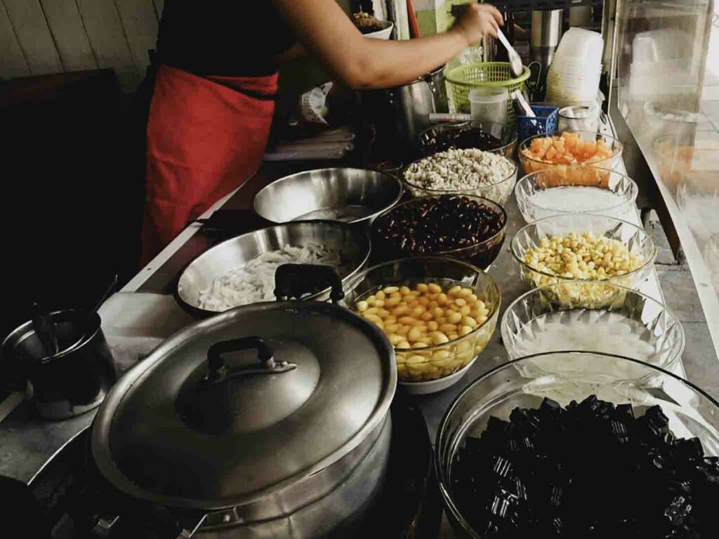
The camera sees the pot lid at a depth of 0.84 m.
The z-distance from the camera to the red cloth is 1.74 m.
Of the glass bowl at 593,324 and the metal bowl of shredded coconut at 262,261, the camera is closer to the glass bowl.
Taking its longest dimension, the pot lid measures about 0.32 m.
